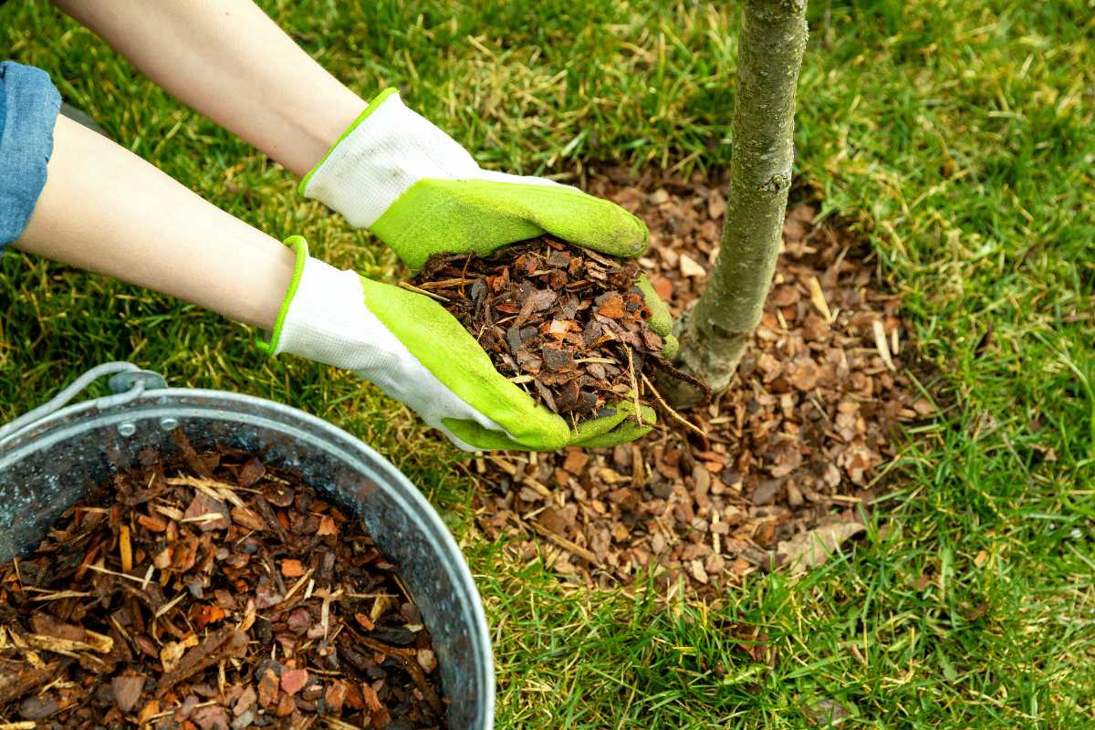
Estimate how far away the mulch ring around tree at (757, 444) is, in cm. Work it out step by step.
Endpoints: (468, 464), (890, 464)
Actual span ≈ 29.4 cm
Span in the image = 890 - 468 = 422 px
Focal length ≈ 2030 px
Distance = focal length × actual span / span in the image = 2030 × 29.4 / 422 = 141.4 cm
